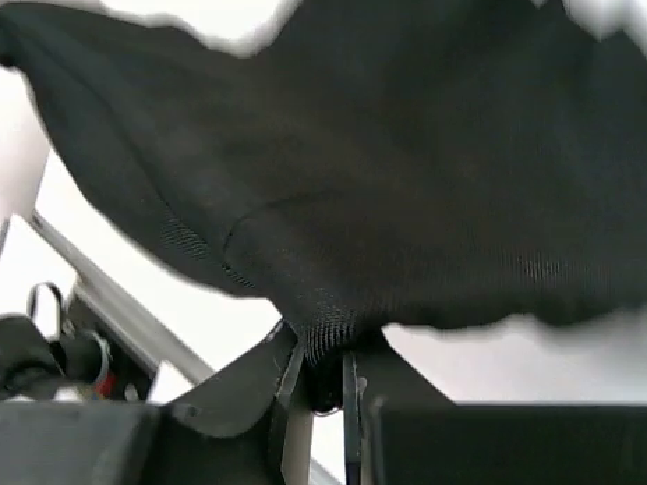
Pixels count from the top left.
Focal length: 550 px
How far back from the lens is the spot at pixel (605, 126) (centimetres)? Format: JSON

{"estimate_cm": 31.3}

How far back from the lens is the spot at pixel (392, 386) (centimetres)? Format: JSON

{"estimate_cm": 8.5}

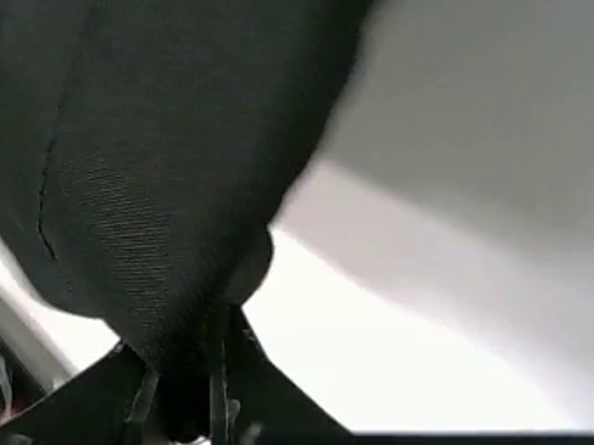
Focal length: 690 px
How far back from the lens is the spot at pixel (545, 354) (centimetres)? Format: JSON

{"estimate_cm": 23.6}

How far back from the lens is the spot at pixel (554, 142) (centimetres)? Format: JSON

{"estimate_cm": 21.6}

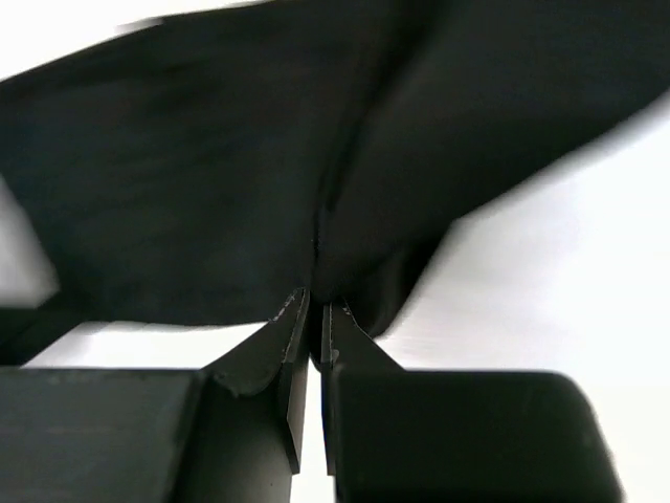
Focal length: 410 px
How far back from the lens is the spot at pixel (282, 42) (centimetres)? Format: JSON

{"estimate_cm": 25.0}

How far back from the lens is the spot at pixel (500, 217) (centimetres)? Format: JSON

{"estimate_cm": 24.9}

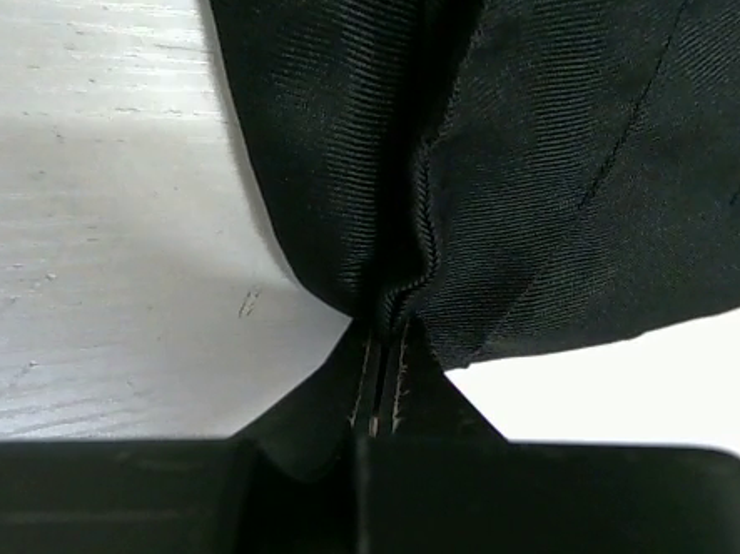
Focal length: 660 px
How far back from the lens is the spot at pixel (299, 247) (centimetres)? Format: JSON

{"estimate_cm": 12.3}

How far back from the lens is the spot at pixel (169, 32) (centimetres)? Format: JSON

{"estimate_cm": 8.8}

